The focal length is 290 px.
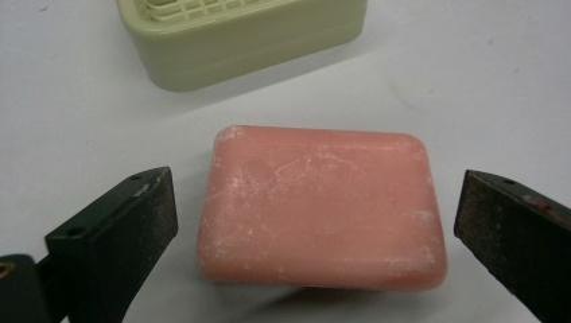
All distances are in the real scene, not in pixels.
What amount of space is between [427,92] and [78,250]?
15.4cm

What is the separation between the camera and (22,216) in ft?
0.384

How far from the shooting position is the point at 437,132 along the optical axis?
137 mm

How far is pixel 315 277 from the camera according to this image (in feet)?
0.275

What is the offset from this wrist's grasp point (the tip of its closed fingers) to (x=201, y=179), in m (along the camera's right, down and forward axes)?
(-0.046, 0.000, 0.011)

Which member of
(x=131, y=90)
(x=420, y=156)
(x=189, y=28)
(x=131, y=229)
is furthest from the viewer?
(x=131, y=90)

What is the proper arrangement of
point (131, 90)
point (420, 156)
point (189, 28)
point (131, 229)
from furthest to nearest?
point (131, 90) > point (189, 28) > point (420, 156) > point (131, 229)

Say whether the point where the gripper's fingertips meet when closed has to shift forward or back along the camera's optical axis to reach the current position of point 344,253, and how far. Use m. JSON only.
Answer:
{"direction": "back", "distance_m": 0.029}

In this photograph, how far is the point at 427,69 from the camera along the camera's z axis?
0.154 m

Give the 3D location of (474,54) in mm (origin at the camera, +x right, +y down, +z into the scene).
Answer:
(104, -59, 160)

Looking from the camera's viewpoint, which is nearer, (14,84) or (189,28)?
(189,28)

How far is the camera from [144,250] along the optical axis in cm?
7.4

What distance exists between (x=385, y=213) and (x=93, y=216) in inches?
3.04

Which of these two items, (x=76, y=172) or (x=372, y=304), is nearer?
(x=372, y=304)

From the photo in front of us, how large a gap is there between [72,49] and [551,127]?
0.816 ft

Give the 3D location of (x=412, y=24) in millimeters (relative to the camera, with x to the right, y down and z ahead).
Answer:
(74, -80, 169)

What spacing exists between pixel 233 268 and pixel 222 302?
29 mm

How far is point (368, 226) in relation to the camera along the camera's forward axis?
88mm

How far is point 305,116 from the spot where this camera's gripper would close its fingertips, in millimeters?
39

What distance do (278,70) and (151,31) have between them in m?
0.061

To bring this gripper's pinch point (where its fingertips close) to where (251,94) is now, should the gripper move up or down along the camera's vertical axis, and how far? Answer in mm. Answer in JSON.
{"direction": "up", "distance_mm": 41}

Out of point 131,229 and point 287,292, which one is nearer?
point 131,229

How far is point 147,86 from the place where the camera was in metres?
0.146

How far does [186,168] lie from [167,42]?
0.054 meters

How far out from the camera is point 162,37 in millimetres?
119

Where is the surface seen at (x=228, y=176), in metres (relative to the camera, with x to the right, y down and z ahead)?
(-0.019, 0.005, 0.095)

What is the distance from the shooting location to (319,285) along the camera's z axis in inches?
3.39
